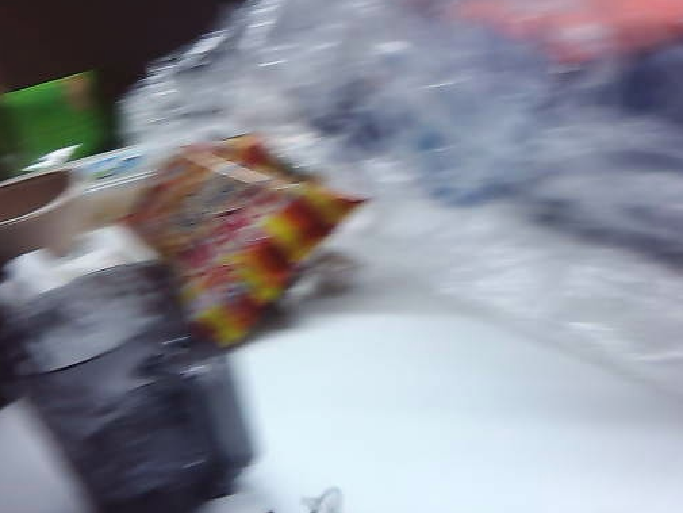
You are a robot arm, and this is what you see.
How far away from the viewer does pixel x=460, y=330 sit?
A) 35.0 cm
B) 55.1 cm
A) 35.0 cm
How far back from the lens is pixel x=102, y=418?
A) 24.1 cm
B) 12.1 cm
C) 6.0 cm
A) 24.1 cm
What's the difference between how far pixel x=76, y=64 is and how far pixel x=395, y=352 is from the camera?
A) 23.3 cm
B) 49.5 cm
B) 49.5 cm
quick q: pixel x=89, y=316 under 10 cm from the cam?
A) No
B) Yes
A) No
